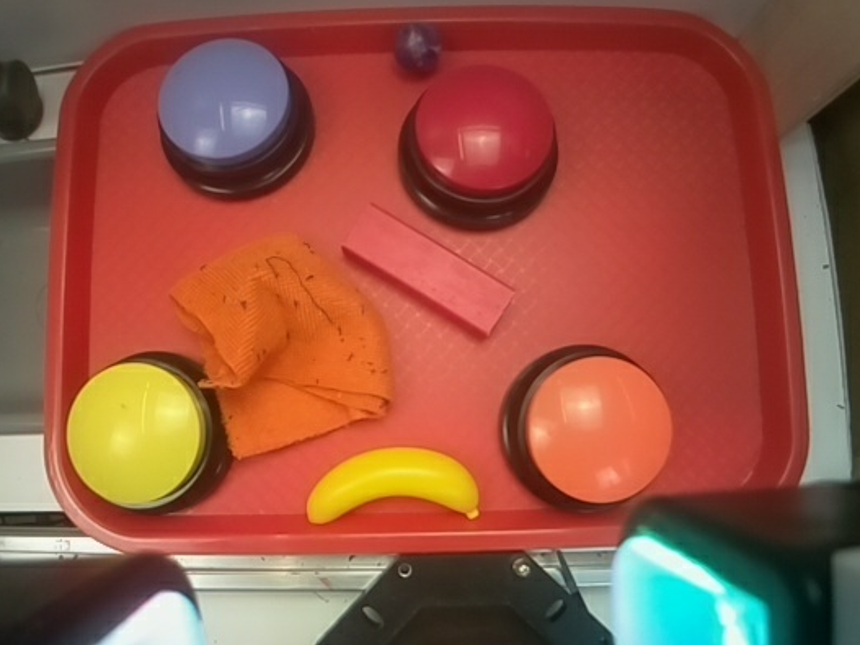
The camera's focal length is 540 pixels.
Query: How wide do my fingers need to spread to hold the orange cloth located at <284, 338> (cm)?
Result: 9.1 cm
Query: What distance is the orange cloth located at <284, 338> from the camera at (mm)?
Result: 274 mm
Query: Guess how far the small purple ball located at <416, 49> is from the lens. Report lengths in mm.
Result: 296 mm
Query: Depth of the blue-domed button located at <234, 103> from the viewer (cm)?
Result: 27.5 cm
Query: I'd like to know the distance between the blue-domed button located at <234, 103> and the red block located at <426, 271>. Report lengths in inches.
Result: 5.3 in
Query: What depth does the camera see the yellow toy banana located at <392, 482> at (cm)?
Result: 28.0 cm
